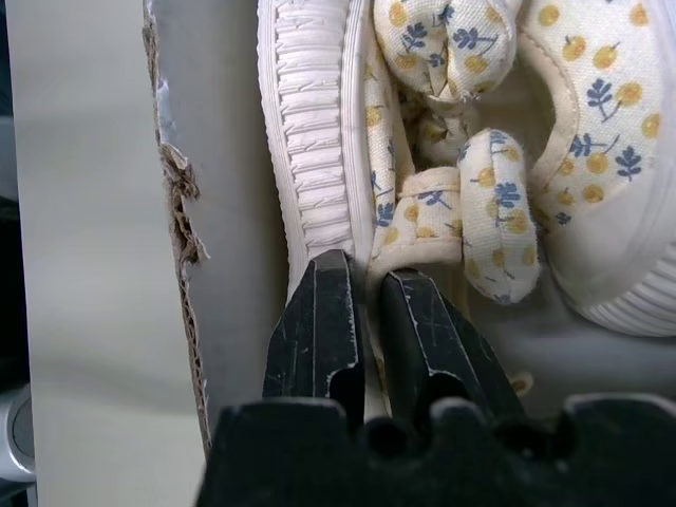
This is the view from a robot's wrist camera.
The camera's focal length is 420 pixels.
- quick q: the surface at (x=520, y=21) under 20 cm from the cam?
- Yes
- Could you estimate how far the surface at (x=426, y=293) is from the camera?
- 8.2 cm
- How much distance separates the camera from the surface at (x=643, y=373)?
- 11.9 cm
